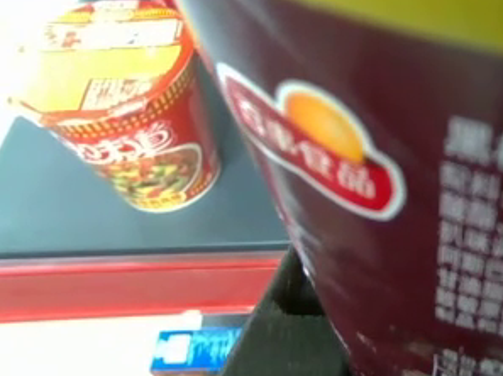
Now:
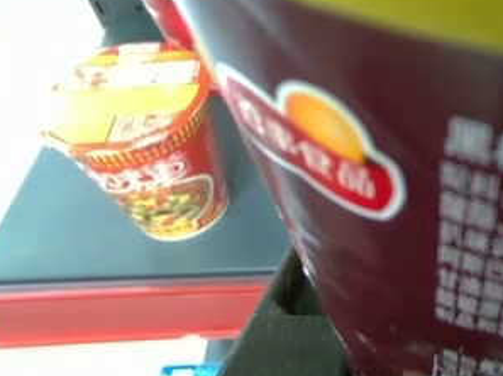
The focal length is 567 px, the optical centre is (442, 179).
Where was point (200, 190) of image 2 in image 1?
[187, 160]
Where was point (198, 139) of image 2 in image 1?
[182, 106]
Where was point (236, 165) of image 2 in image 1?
[225, 132]
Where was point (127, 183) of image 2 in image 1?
[107, 154]
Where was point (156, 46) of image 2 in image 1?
[135, 3]
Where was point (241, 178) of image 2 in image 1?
[230, 147]
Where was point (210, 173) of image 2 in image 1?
[198, 142]
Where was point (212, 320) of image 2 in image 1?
[204, 297]
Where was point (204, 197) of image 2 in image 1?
[191, 167]
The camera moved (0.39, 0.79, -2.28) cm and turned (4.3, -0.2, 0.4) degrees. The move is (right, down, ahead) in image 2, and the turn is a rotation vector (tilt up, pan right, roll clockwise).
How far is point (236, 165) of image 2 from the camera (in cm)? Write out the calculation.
In image 1: (225, 132)
Lens distortion: small
With the camera's turn undone = (225, 132) rotated by (-4.3, 0.2, -0.4) degrees = (228, 176)
Parallax in y = 176 - 165 = 11 px
Pixels from centre = 176 - 179 = -3 px
Depth = (focal length * move down - pixels from centre * move ahead) / parallax = (567 * 0.79 - (-3) * (-2.28)) / 11 = (447.93 - 6.84) / 11 = 441.09 / 11 = 40.1 cm
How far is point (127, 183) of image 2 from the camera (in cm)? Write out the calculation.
In image 1: (107, 154)
Lens distortion: small
With the camera's turn undone = (107, 154) rotated by (-4.3, 0.2, -0.4) degrees = (110, 199)
Parallax in x = 110 - 127 = -17 px
Pixels from centre = 110 - 442 = -332 px
Depth = (focal length * move right - pixels from centre * move ahead) / parallax = (567 * 0.39 - (-332) * (-2.28)) / (-17) = (221.13 - 756.96) / (-17) = -535.83 / (-17) = 31.5 cm
